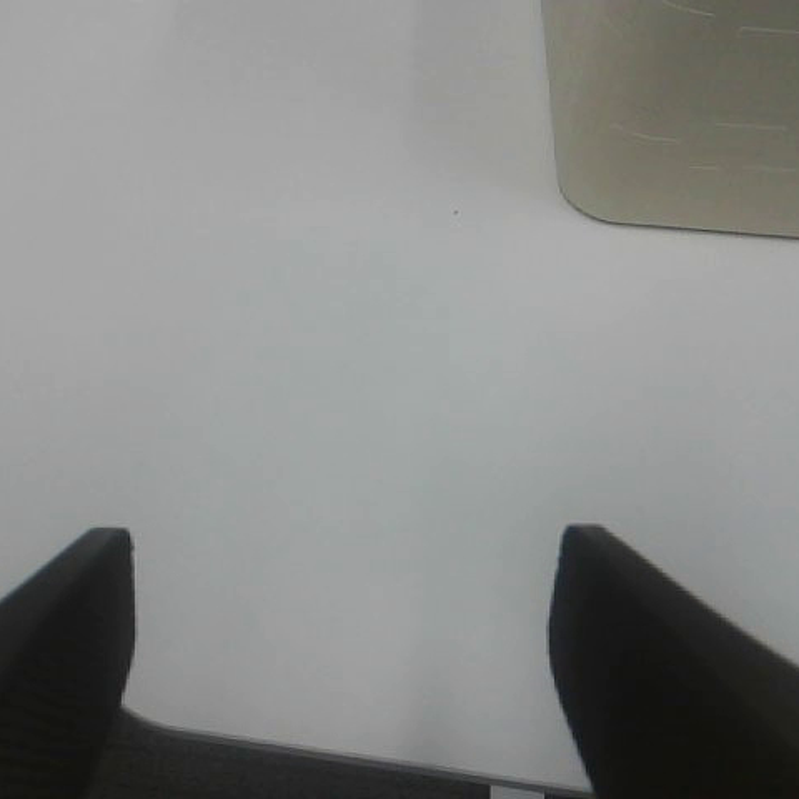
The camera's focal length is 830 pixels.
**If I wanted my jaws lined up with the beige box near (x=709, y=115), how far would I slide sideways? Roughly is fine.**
18 centimeters right to line up with the beige box near (x=709, y=115).

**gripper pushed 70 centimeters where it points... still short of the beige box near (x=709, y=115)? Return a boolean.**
false

